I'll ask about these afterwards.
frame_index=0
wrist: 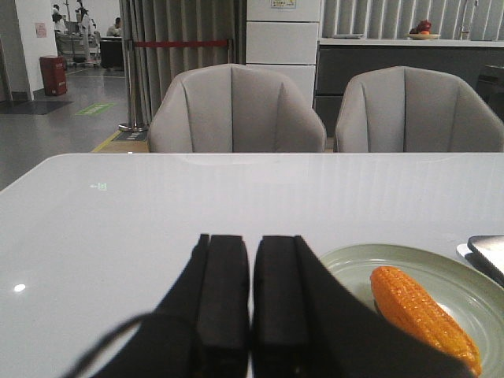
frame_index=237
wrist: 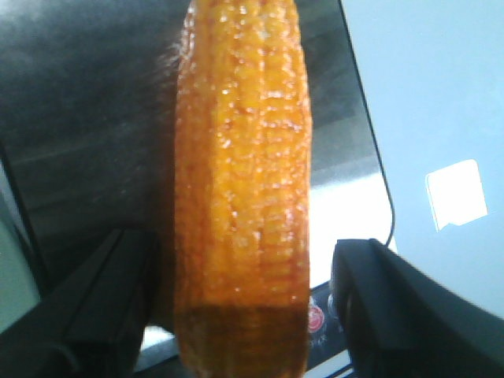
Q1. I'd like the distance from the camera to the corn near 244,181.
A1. 0.100 m

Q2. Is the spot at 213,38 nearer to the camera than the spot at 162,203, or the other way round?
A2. the spot at 213,38

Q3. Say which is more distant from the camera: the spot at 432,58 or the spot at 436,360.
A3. the spot at 432,58

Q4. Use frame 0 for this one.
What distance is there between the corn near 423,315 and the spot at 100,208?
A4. 0.471 m

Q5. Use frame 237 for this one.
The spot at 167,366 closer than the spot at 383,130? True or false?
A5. true

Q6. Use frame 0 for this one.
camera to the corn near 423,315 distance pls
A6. 0.323 m

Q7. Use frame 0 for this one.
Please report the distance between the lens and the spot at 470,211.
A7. 0.610 m

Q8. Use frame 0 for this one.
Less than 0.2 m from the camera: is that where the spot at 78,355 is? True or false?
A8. false

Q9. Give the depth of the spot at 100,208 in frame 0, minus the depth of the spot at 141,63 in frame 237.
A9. 0.469 m

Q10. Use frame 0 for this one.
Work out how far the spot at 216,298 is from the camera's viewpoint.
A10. 0.083 m

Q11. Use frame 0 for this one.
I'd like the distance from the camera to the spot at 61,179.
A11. 0.697 m

